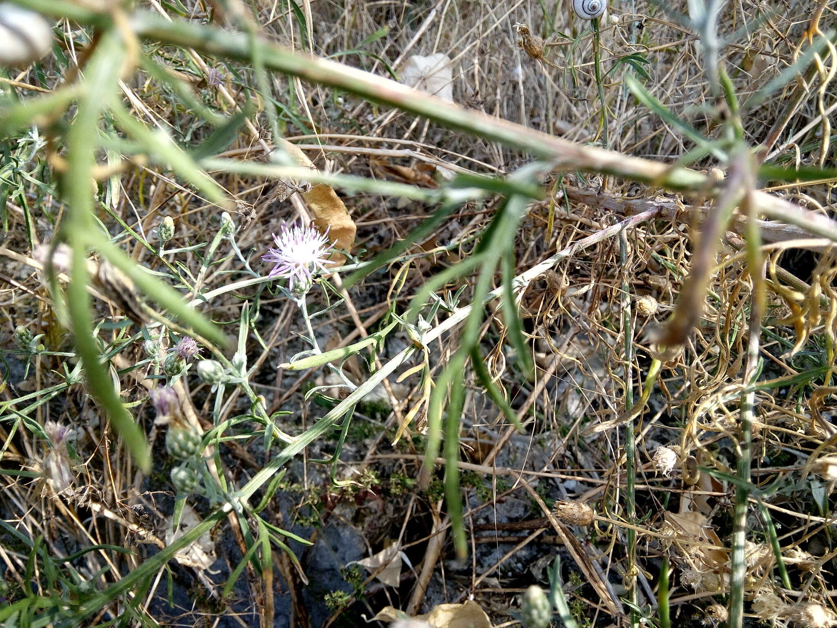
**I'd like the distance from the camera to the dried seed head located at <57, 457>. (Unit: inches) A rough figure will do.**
8 in or so.

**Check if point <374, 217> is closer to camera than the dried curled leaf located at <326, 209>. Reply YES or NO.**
NO

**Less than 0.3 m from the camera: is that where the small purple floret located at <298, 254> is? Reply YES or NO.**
YES

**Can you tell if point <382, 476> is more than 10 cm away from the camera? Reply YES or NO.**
YES

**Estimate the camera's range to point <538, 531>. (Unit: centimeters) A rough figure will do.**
The camera is 25 cm from point <538, 531>.

